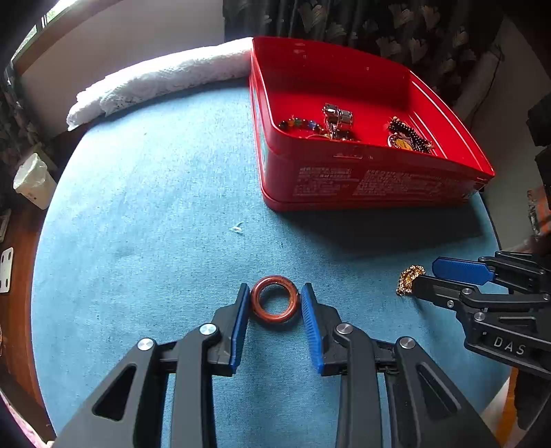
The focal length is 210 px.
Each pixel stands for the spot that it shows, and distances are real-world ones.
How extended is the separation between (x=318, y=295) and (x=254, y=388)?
0.073 meters

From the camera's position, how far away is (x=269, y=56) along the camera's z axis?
0.204 metres

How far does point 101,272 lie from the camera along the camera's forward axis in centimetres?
11.9

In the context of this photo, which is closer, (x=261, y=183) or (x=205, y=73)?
(x=261, y=183)

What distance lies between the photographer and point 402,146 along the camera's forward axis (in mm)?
191

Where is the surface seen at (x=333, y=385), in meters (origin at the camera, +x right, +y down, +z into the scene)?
(0.037, 0.097, 0.107)

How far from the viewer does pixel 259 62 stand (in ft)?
0.695

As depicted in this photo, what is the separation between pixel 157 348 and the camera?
0.063 meters

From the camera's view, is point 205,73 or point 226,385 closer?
point 226,385

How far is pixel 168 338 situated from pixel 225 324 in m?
0.061

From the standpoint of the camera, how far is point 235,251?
0.138 meters

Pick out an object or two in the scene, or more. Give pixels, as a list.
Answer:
- orange ring (274,303)

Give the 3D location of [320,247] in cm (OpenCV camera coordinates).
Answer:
(3.2, 0.9, 14.5)

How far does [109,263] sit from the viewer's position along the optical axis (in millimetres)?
123

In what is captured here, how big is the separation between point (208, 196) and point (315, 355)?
130 mm

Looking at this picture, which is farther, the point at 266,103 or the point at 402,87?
the point at 402,87

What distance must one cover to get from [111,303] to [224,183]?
127mm

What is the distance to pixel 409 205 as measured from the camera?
0.164 m
